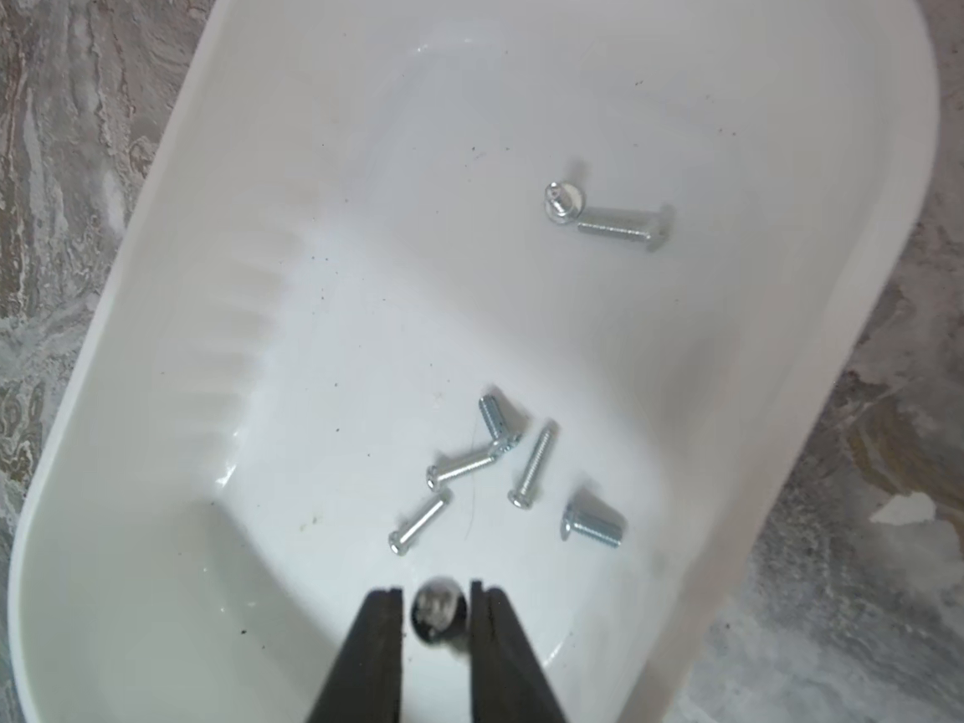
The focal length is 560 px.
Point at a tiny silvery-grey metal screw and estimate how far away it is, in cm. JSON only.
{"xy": [402, 536], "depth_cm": 18.0}
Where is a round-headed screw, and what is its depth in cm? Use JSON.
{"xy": [581, 522], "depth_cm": 15.9}
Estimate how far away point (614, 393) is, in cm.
15.9
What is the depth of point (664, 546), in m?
0.150
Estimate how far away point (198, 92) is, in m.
0.141
